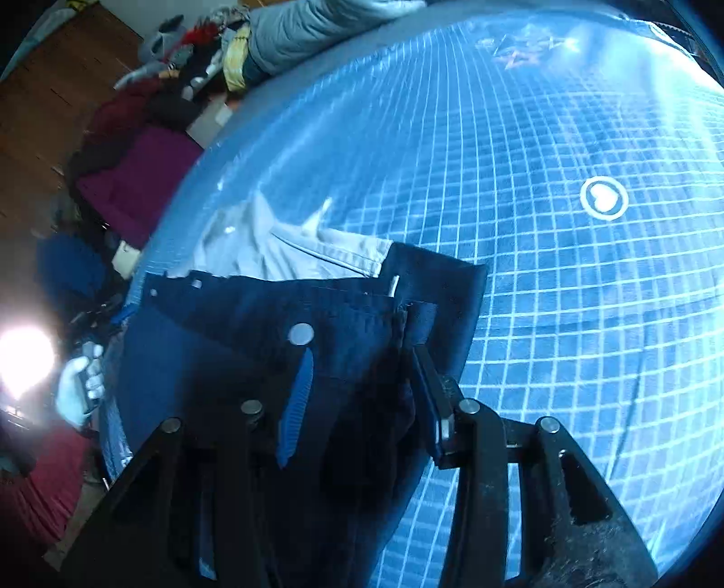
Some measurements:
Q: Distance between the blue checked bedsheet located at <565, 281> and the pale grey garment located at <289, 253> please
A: Roughly 202 mm
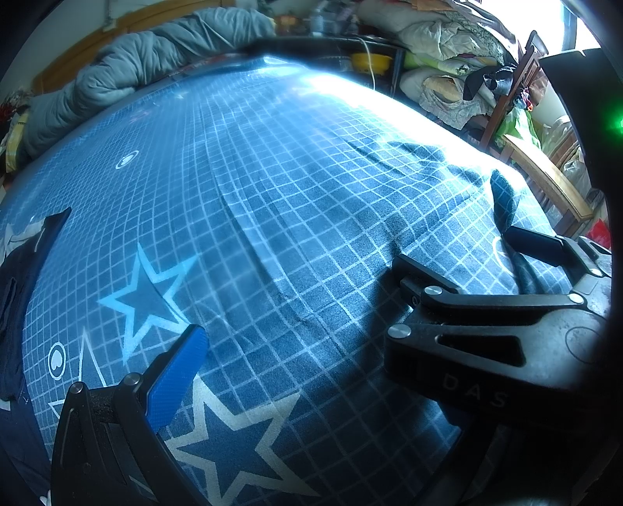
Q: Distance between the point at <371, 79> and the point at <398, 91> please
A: Roughly 240 mm
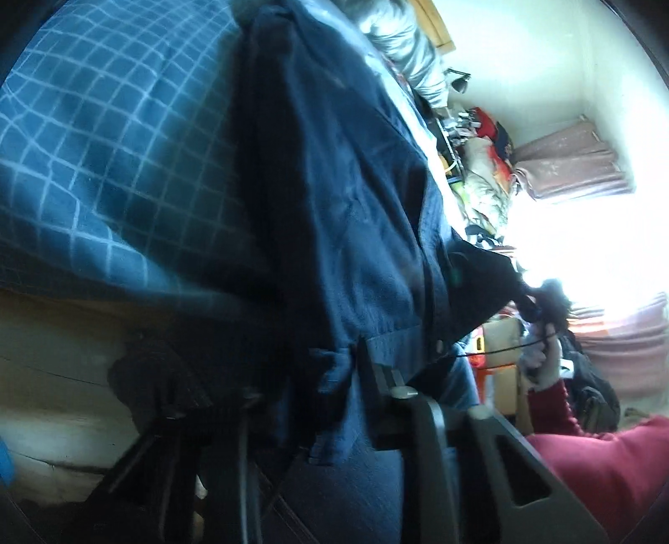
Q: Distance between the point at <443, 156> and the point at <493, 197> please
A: Roughly 534 mm
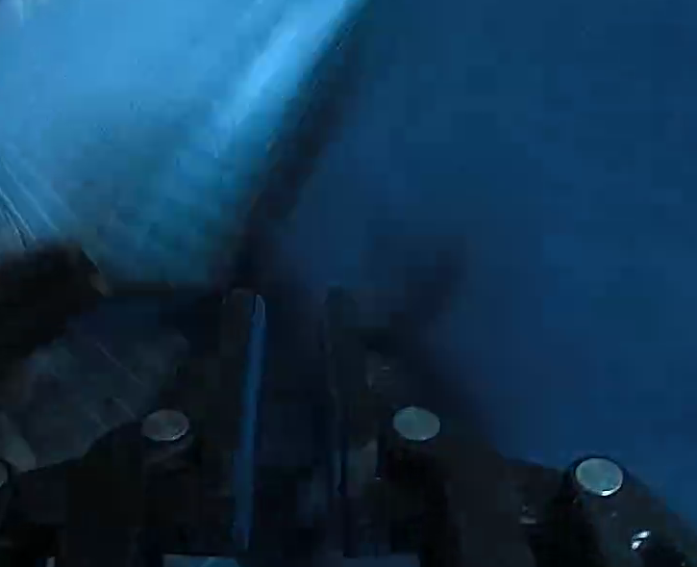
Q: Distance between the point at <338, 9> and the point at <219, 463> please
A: Roughly 192 mm
